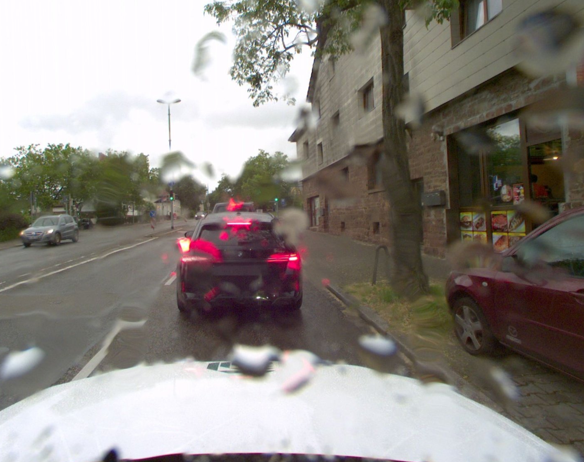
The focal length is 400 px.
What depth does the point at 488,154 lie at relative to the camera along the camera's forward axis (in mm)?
9324

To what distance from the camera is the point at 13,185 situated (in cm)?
4755

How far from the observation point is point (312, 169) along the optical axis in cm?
2325

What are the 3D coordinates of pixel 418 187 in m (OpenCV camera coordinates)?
(3.78, -1.35, 13.04)

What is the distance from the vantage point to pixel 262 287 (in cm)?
540

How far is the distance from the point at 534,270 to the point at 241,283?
321cm

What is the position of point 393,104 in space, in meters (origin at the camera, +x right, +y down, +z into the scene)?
(1.44, -1.86, 6.13)

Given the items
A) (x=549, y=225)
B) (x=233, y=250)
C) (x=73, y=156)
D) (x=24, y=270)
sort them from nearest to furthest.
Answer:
(x=549, y=225) < (x=233, y=250) < (x=24, y=270) < (x=73, y=156)

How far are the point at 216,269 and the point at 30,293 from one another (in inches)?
173

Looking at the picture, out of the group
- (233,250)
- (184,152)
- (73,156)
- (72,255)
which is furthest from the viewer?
(73,156)

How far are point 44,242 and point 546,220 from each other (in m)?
22.0

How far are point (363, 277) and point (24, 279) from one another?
7570 mm

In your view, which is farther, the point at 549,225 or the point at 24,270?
the point at 24,270

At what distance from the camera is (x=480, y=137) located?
369 inches

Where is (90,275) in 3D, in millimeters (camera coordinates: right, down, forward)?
(-4957, 1088, 9271)

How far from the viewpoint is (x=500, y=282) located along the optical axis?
3622mm

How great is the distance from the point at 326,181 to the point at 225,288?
55.1 feet

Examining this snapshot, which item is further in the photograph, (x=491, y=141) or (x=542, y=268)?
(x=491, y=141)

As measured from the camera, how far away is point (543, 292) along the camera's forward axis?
3.19m

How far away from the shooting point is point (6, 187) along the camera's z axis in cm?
4889

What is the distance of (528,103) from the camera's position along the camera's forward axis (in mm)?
7748

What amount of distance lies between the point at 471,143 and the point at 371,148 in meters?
5.35

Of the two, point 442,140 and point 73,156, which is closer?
point 442,140
